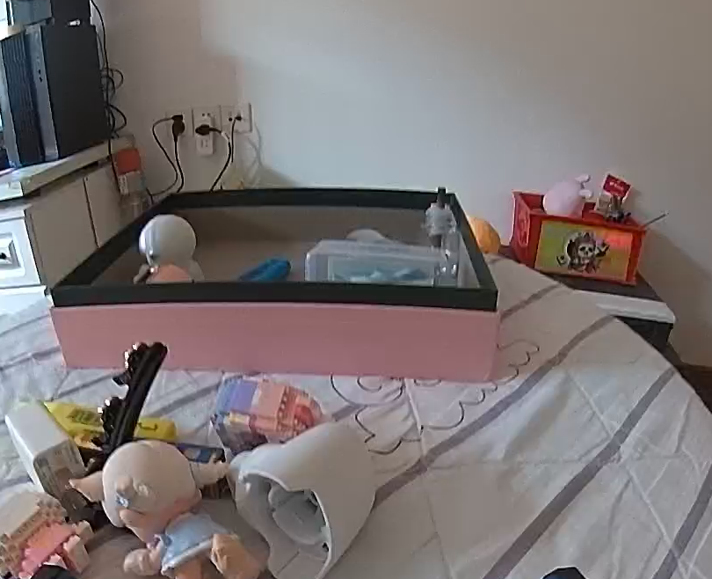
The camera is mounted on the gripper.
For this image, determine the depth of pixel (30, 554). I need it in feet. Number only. 0.5
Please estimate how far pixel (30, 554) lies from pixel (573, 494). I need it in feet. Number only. 0.8
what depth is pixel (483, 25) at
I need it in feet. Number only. 4.4
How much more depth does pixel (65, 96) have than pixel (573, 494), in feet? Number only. 3.2
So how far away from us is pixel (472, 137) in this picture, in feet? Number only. 4.8
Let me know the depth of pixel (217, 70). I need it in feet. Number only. 4.7
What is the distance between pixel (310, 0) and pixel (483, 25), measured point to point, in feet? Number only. 1.5
